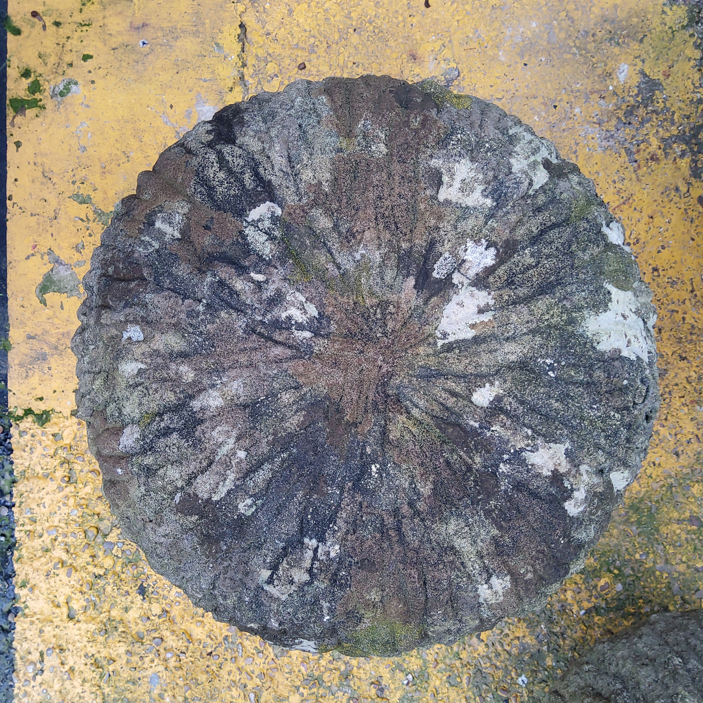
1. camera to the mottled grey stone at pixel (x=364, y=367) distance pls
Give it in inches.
21.8in
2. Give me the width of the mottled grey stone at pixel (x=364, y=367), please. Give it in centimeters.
36.0cm
